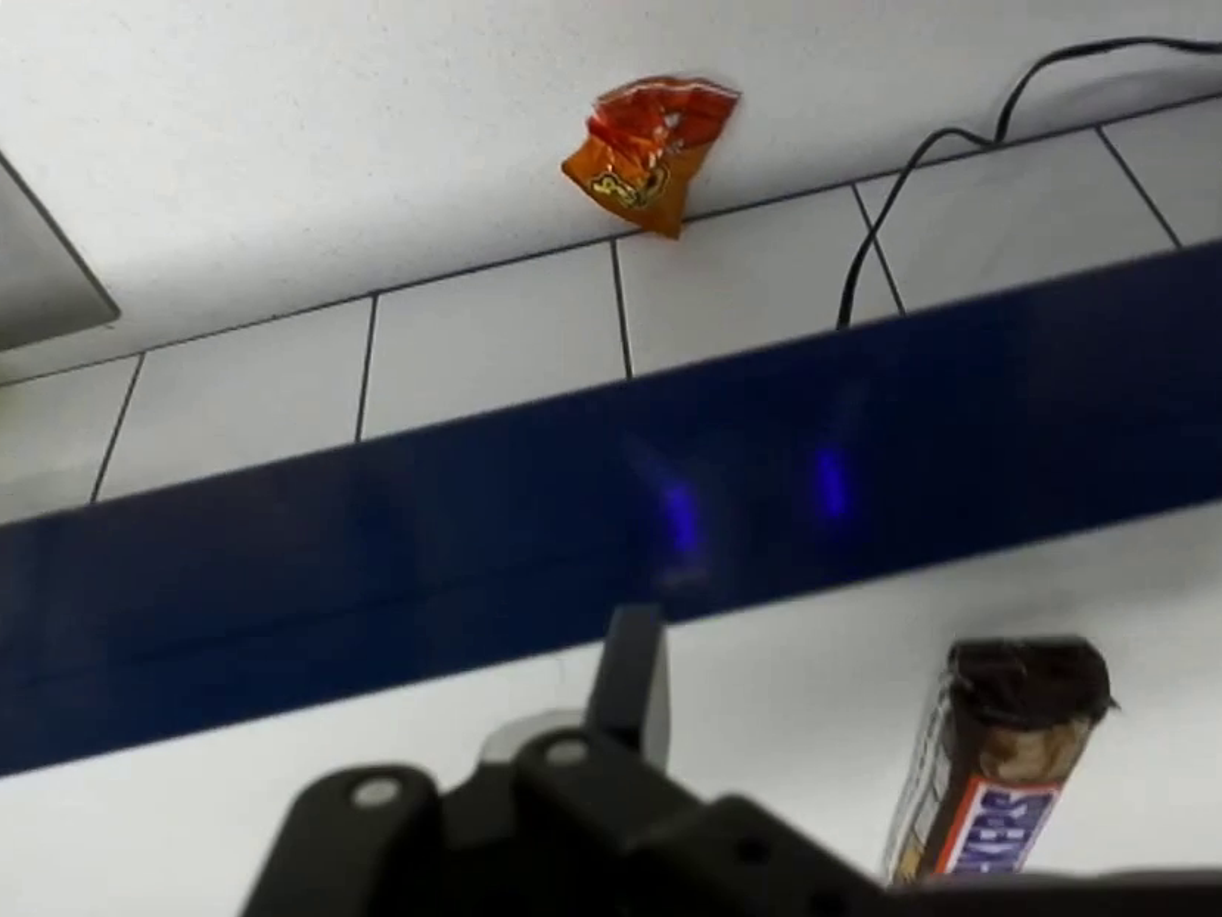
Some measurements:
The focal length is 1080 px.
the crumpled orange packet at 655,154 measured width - 9 cm
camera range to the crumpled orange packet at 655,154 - 80 cm
